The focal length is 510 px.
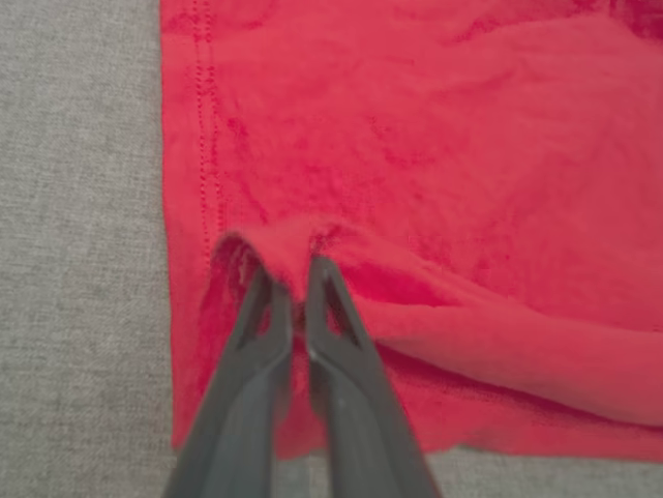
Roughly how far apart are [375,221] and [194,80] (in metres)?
0.078

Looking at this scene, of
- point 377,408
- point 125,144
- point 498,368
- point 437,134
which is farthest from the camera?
point 437,134

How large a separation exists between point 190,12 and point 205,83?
0.106ft

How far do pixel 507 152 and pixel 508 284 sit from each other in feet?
0.179

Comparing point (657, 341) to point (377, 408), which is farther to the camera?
point (657, 341)

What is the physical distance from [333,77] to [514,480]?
146mm

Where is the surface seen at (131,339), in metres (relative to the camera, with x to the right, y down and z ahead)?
(-0.054, 0.024, 0.135)

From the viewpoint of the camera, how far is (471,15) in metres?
0.223

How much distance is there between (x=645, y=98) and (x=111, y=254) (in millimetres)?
234

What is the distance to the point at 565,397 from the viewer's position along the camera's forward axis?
0.144 m

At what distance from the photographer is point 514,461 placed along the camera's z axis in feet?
0.491

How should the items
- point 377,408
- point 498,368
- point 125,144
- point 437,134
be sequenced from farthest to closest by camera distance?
point 437,134
point 125,144
point 498,368
point 377,408

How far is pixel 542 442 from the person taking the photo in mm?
152

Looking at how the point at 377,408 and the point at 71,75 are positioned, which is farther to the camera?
the point at 71,75

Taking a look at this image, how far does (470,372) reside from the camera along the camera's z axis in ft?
0.441

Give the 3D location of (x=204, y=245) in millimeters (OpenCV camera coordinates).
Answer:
(-37, -1, 144)

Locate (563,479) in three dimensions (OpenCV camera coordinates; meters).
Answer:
(0.068, 0.068, 0.151)

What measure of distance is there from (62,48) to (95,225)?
73mm

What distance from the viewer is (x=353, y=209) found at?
0.164 metres

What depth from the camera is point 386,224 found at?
16.4cm

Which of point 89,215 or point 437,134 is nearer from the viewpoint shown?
point 89,215

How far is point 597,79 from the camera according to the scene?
0.744ft

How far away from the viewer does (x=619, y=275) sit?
0.181 m
